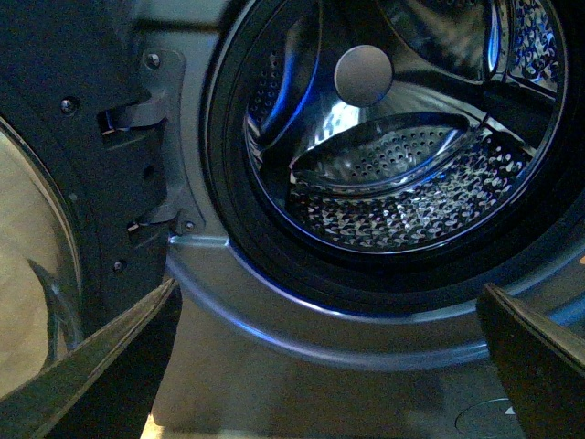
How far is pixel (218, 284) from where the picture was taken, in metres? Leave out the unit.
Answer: 0.379
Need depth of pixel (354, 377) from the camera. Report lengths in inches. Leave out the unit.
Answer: 18.0
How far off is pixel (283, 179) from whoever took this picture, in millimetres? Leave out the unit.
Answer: 766
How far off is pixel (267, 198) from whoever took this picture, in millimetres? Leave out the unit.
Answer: 407
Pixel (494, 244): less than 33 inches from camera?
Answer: Yes
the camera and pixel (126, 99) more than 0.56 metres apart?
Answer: No
